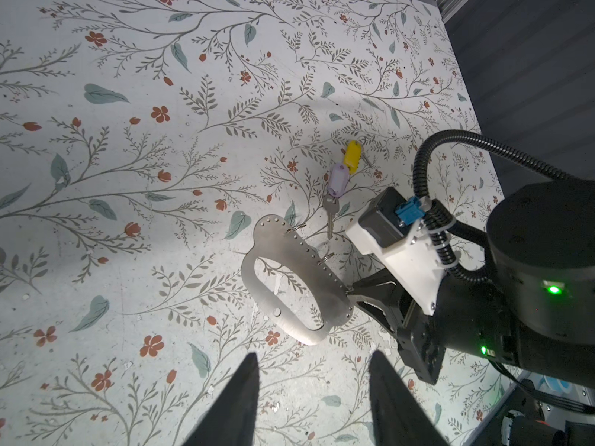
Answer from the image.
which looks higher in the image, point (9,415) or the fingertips the fingertips
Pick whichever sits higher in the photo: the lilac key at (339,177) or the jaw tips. the lilac key at (339,177)
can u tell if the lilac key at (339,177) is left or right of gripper right
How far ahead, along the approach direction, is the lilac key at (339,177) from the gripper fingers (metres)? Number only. 0.256
